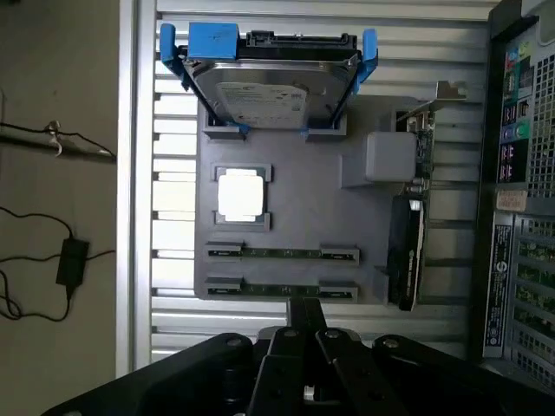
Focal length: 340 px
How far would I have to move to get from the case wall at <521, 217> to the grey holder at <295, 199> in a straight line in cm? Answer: around 20.7 cm
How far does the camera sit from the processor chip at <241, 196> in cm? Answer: around 32.2 cm
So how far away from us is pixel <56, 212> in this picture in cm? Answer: around 119.2 cm
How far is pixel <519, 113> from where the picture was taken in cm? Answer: around 29.3 cm
